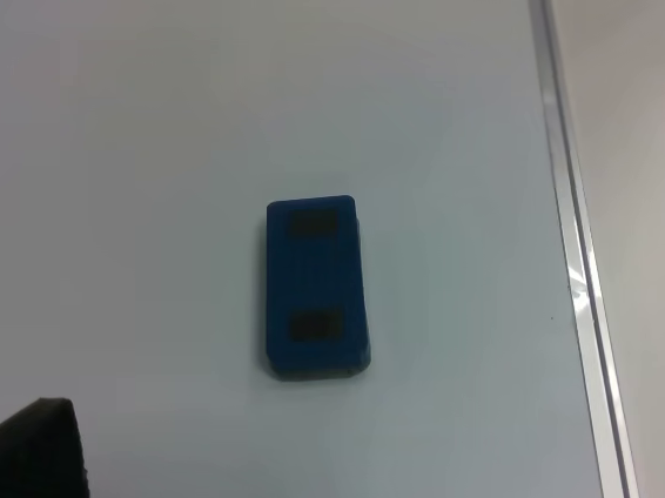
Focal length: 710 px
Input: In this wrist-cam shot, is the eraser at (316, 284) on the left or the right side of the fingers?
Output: Pretty sure it's left.
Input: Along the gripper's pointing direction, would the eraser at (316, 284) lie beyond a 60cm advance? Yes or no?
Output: No.
